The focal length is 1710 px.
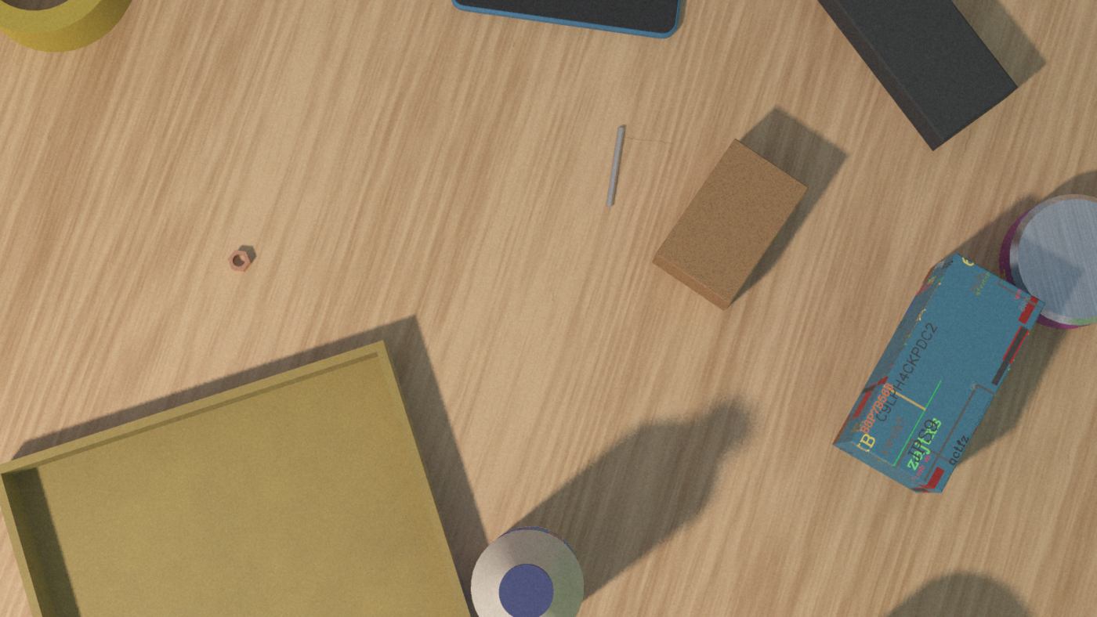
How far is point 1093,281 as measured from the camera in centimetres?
109.1

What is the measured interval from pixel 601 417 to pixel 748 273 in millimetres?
135

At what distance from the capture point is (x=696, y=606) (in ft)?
3.624

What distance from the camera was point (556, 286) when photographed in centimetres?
112.7

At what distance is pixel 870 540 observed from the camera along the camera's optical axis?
1109 mm

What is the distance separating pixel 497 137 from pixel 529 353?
146 millimetres

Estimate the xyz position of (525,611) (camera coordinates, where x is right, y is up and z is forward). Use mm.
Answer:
(-13, -165, 933)

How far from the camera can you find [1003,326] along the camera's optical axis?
1050mm

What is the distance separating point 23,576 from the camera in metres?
1.076

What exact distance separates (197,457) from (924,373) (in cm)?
46.6

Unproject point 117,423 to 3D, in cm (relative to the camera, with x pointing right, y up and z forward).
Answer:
(-28.2, -7.5, 111.8)

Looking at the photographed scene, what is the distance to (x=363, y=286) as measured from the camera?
1.127 meters

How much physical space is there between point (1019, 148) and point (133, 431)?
607 millimetres

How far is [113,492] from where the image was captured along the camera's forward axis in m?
1.110

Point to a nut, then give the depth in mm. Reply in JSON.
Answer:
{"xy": [234, 256], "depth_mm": 1124}
